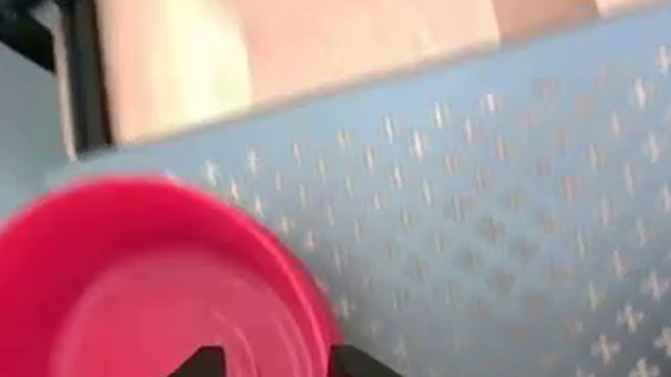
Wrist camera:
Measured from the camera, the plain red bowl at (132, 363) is twenty-three centimetres away.
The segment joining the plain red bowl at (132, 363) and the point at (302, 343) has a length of six centimetres.
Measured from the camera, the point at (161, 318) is twenty-three centimetres away.
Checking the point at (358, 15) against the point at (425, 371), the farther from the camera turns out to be the point at (358, 15).
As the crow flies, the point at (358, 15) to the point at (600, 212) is twenty-two centimetres.
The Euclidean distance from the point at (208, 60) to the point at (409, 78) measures twenty-one centimetres.
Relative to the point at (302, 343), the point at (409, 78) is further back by three centimetres.
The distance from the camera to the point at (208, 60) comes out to forty-two centimetres.
